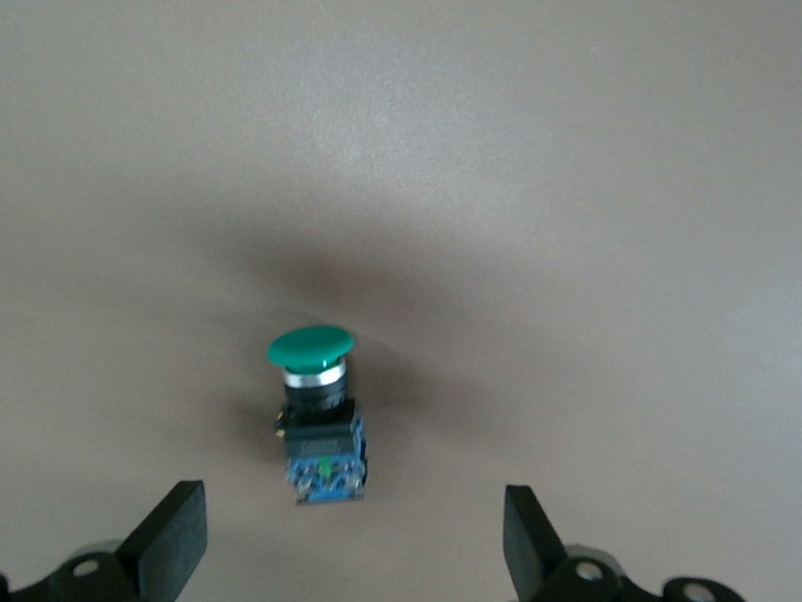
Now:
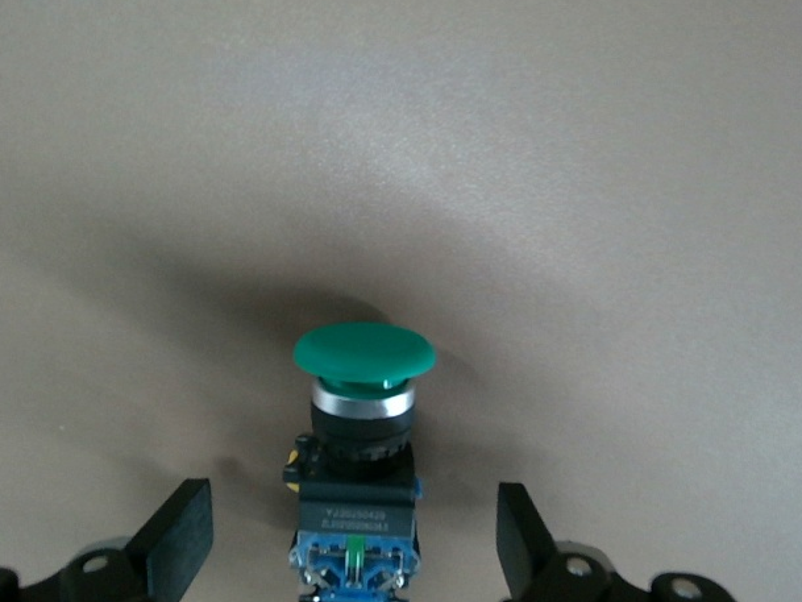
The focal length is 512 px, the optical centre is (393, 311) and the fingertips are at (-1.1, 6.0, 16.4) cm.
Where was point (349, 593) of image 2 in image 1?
[325, 494]
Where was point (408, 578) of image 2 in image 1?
[360, 480]
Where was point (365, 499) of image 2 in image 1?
[324, 435]
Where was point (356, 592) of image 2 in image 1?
[329, 493]
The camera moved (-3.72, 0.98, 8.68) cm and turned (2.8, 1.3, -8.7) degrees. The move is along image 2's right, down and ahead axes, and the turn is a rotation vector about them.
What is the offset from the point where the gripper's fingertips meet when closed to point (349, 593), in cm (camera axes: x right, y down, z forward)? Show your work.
Same point in image 1: (325, 494)
Lens distortion: small
With the camera's turn undone = (325, 494) rotated by (-2.8, -1.3, 8.7) degrees = (282, 510)
Parallax in y = 510 - 593 = -83 px
Pixels from centre = 510 - 311 = 199 px
Depth = (focal length × move down - pixels from centre × move ahead) / parallax = (512 × 0.98 - 199 × 8.68) / (-83) = (501.76 - 1727.32) / (-83) = -1225.56 / (-83) = 14.8 cm
Right of the camera = (x - centre x) × depth / focal length = (349 - 393) × 14.8 / 512 = -1.3 cm
Down from the camera = (y - centre y) × depth / focal length = (593 - 311) × 14.8 / 512 = 8.2 cm
Offset = (right, down, depth) - fingertips = (-1.3, 8.2, 14.8) - (-1.1, 6.0, 16.4) = (-0.2, 2.2, -1.6) cm
Is that point where the fingertips would close? no
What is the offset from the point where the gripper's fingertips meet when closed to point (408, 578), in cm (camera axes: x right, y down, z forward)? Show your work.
Same point in image 1: (360, 480)
Lens distortion: small
With the camera's turn undone = (360, 480) rotated by (-2.8, -1.3, 8.7) degrees = (320, 501)
Parallax in x = 320 - 408 = -88 px
Pixels from centre = 320 - 393 = -73 px
Depth = (focal length × move right - pixels from centre × move ahead) / parallax = (512 × (-3.72) - (-73) × 8.68) / (-88) = (-1904.64 - (-633.64)) / (-88) = -1271 / (-88) = 14.4 cm
Right of the camera = (x - centre x) × depth / focal length = (408 - 393) × 14.4 / 512 = 0.4 cm
Down from the camera = (y - centre y) × depth / focal length = (578 - 311) × 14.4 / 512 = 7.5 cm
Offset = (right, down, depth) - fingertips = (0.4, 7.5, 14.4) - (-1.1, 6.0, 16.4) = (1.5, 1.5, -2.0) cm
Is that point where the fingertips would close? maybe
